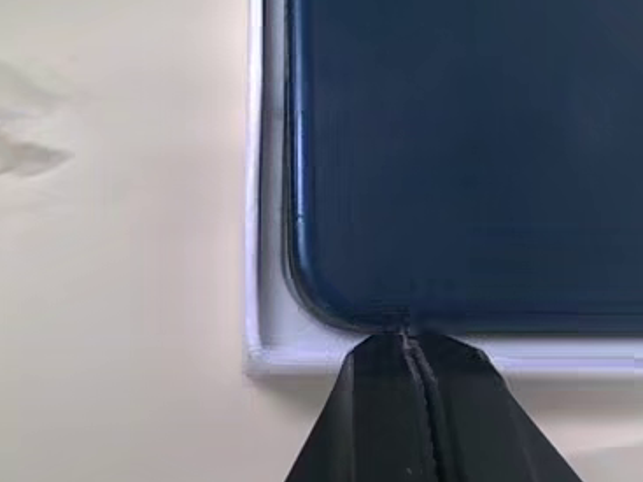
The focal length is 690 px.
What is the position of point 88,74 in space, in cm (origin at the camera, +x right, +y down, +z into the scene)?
(-4.3, -3.1, 13.2)

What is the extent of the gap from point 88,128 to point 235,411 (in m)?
0.058

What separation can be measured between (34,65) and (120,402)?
64 mm

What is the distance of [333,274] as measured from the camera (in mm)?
107

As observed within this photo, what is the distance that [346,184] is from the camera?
0.363 ft

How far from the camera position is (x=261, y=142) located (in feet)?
0.414

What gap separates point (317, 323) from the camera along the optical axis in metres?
0.111

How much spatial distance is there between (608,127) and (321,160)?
0.172 feet

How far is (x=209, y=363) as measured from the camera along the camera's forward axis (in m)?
0.119

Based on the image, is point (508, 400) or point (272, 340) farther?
point (272, 340)

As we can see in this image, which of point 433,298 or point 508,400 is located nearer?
point 508,400

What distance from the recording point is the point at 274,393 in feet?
0.389

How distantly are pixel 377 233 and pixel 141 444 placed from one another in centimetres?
5.3

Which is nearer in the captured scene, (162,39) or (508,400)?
(508,400)

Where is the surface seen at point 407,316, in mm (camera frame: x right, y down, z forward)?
(13, 12, 107)

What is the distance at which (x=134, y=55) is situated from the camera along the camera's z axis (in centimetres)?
13.4

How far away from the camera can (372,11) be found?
120 millimetres

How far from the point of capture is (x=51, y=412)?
0.114 metres

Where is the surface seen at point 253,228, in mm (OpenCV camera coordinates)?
(-12, -2, 124)

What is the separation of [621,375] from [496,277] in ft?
0.116
